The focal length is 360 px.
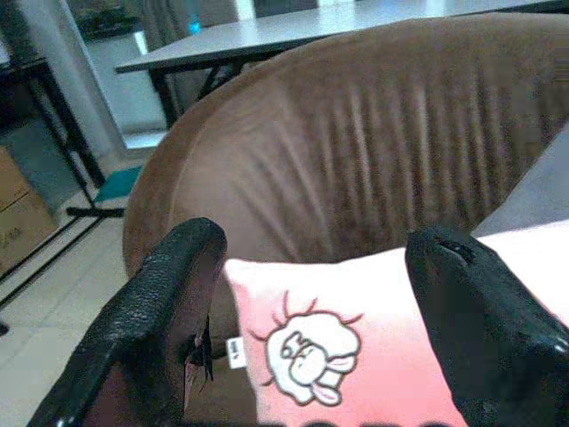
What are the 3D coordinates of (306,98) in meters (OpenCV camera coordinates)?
(0.027, -0.186, 0.582)

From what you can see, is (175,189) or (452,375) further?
(175,189)

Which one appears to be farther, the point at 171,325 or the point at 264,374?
the point at 264,374

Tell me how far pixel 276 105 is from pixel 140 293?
0.540 meters

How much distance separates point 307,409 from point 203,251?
10.11 inches

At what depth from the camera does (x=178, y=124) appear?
558 millimetres

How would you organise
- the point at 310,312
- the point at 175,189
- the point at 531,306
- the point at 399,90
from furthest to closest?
the point at 399,90
the point at 175,189
the point at 310,312
the point at 531,306

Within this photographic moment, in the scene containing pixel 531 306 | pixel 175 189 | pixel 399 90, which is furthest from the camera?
pixel 399 90

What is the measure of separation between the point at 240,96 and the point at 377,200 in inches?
10.95

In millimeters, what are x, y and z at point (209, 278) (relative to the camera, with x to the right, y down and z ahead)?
(-20, 16, 90)

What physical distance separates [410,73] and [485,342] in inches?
22.89

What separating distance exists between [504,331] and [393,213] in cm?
56.3

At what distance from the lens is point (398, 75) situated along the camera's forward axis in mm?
573

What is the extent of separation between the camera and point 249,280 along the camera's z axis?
33.9cm

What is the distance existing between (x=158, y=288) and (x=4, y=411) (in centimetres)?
119.8

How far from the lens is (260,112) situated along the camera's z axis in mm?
563

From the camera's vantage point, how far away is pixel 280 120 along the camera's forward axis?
0.570 meters

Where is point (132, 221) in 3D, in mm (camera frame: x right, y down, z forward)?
(-208, 10, 474)

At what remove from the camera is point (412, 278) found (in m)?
0.098

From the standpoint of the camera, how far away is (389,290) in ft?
0.996

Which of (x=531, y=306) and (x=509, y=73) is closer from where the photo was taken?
(x=531, y=306)

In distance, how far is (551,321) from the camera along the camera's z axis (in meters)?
0.060

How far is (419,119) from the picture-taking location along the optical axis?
0.571 metres
